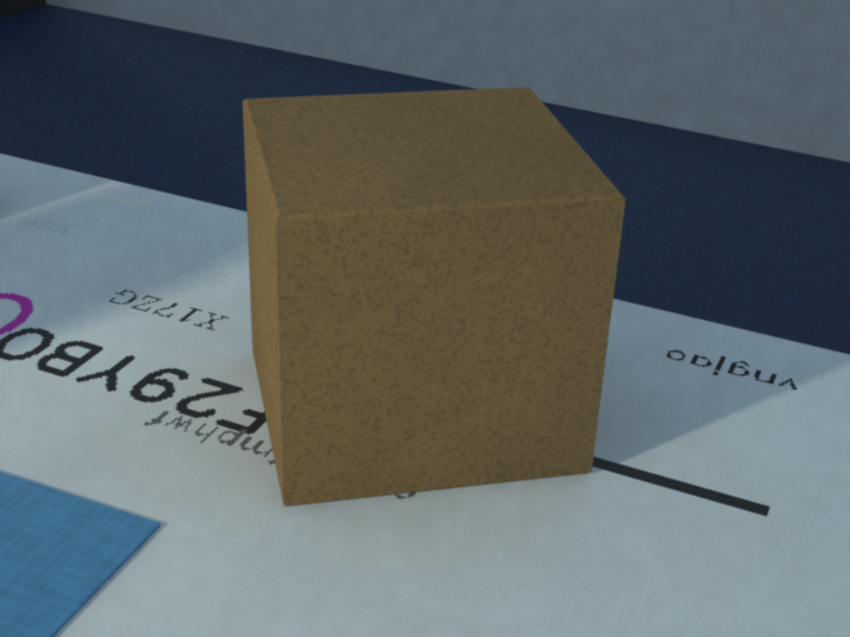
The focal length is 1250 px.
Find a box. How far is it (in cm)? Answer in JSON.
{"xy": [426, 289], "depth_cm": 24.8}
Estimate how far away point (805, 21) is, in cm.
255.3
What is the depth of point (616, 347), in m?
0.331
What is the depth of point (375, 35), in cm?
301.6
